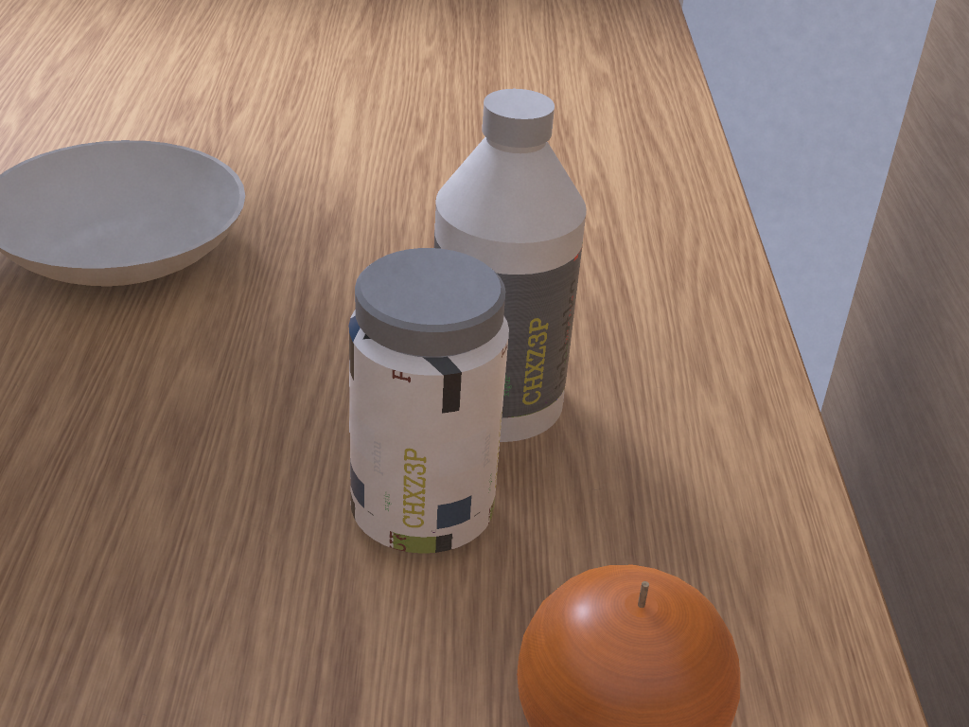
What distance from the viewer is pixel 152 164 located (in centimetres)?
74.3

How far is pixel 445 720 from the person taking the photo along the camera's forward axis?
0.458 meters

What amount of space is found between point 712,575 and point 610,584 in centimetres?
11.8

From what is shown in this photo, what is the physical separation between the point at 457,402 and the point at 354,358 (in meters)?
0.044

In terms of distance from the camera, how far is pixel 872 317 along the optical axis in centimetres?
125.3

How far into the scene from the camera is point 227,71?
0.911 meters

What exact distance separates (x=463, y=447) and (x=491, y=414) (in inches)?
0.69

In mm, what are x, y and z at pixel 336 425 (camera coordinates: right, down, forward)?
(-71, 30, 591)

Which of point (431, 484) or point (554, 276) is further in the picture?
point (554, 276)

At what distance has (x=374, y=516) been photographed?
514mm

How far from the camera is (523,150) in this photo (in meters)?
0.520

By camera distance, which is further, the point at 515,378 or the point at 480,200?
the point at 515,378

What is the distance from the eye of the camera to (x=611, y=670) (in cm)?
39.9

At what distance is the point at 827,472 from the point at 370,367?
24.0cm

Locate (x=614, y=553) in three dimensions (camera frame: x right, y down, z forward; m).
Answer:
(0.056, 0.082, 0.533)

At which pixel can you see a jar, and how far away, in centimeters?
[426,398], 46.9 centimeters

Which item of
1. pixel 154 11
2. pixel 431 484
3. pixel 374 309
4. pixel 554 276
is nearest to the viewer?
pixel 374 309

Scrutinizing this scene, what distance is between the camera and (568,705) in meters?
0.403
